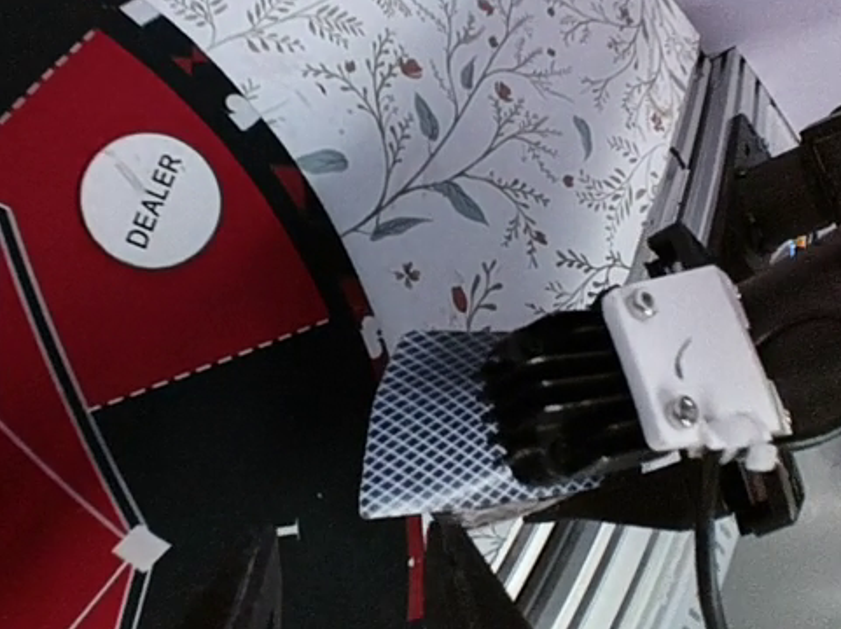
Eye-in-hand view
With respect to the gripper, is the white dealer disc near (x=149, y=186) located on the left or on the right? Hmm, left.
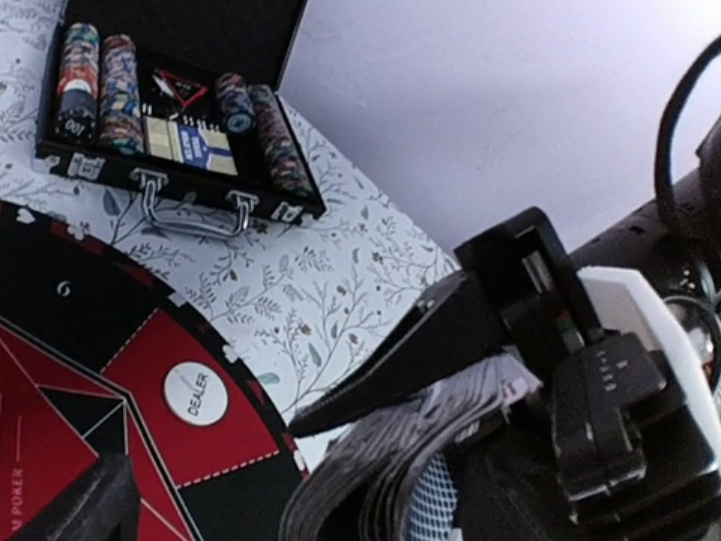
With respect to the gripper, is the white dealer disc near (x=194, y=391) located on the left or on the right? Hmm, left.
